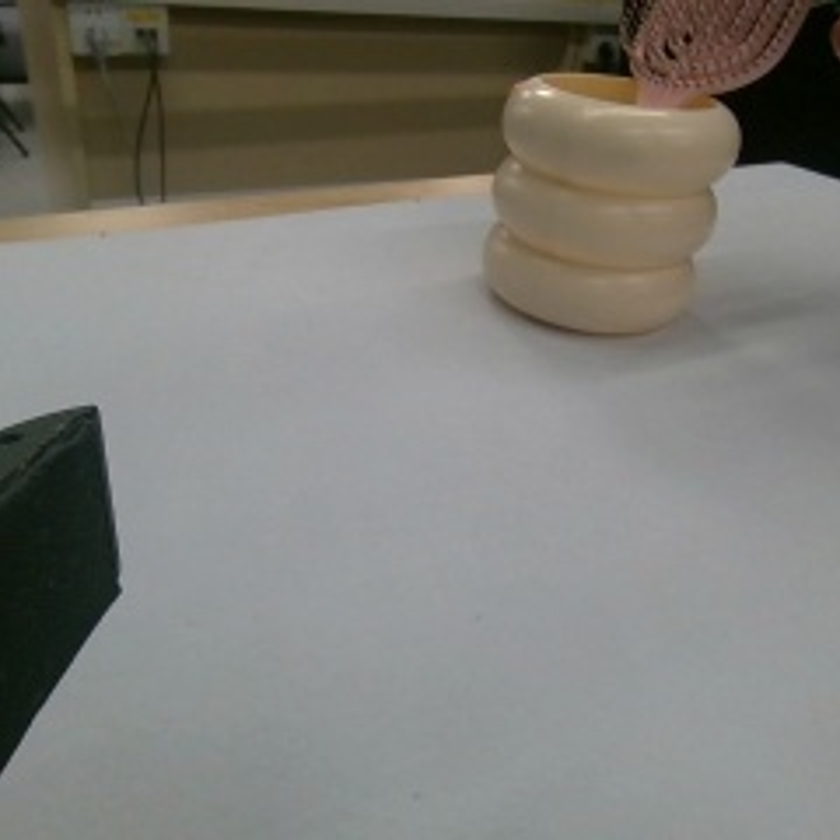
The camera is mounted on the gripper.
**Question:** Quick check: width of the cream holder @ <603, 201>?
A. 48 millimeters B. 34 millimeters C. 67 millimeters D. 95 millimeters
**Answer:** D

